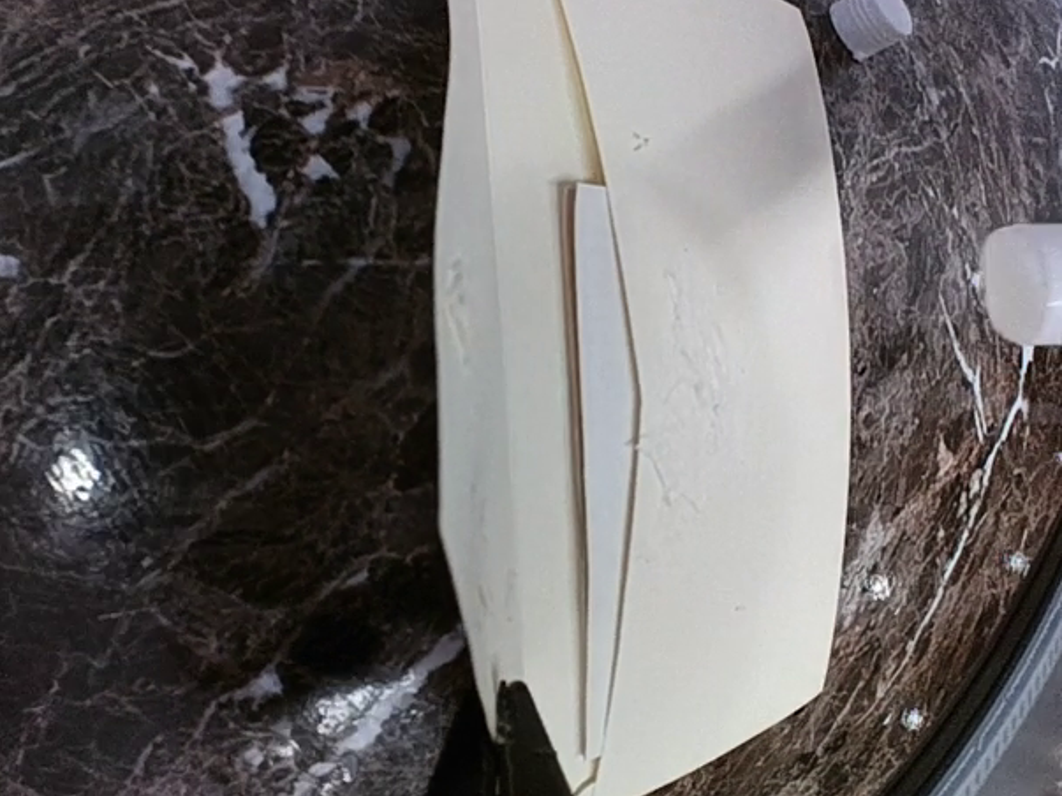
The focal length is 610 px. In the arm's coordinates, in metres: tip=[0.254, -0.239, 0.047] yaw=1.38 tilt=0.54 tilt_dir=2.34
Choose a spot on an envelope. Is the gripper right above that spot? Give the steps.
Envelope: at (645, 349)
Going straight down, the gripper lands at: (445, 637)
Gap right in the image ≈ 0.044 m
Gap up in the image ≈ 0.062 m
Image right, in the arm's axes = (cos(yaw), sin(yaw)) = (cos(1.38), sin(1.38)) = (0.190, 0.982)
Image up, in the arm's axes = (-sin(yaw), cos(yaw)) = (-0.982, 0.190)
Move = gap right · image right + gap up · image up = 0.044 · (0.190, 0.982) + 0.062 · (-0.982, 0.190) = (-0.053, 0.055) m
New position = tip + move = (0.254, -0.239) + (-0.053, 0.055) = (0.201, -0.184) m
Length of the move = √((-0.053)² + 0.055²) = 0.076 m
Lined up (within 0.02 m)? 0.076 ≥ 0.02, so no
